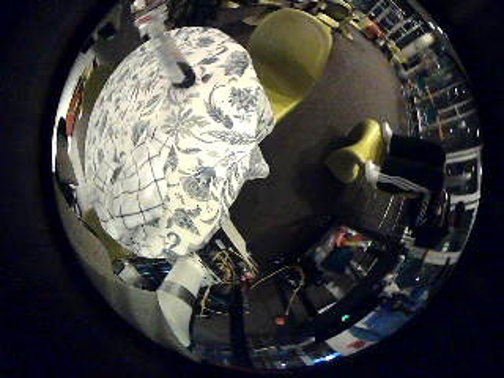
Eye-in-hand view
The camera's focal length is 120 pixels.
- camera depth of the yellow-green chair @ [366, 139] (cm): 85.2
